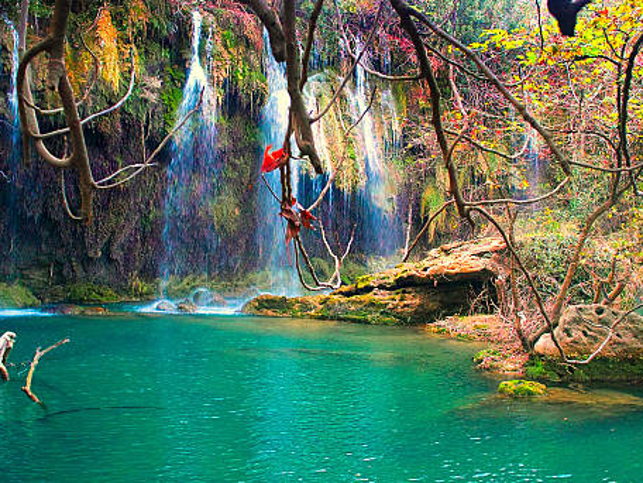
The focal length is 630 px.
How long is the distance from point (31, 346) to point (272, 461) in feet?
19.5

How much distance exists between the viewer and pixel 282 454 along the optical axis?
5634 millimetres

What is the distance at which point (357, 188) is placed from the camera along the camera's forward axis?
745 inches

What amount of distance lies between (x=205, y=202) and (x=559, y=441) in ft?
46.2

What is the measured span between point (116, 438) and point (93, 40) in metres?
11.3

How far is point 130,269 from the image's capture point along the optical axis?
703 inches

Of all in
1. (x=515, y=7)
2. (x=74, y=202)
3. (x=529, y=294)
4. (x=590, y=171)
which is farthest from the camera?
(x=515, y=7)

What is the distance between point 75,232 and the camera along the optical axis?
1693 centimetres

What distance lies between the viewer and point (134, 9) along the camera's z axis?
1565 centimetres

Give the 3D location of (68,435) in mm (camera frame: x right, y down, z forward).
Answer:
(-2307, 1769, 5859)

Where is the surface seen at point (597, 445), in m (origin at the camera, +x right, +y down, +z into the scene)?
(2.59, 1.91, 5.88)

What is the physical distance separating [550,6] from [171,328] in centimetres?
1175

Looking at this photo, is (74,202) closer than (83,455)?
No

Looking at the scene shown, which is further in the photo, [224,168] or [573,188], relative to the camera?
[224,168]

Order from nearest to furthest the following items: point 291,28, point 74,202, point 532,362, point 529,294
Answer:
point 291,28 → point 532,362 → point 529,294 → point 74,202

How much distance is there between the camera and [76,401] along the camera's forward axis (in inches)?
275

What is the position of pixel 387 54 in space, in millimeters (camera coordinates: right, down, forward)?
(2111, -6006, 20338)

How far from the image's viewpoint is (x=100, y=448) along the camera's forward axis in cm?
558

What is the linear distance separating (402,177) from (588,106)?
1144cm

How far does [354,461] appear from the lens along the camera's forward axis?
5.49 meters

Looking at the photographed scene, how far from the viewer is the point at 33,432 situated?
5.90m

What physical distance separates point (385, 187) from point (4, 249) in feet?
35.3

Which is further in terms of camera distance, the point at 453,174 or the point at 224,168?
the point at 224,168
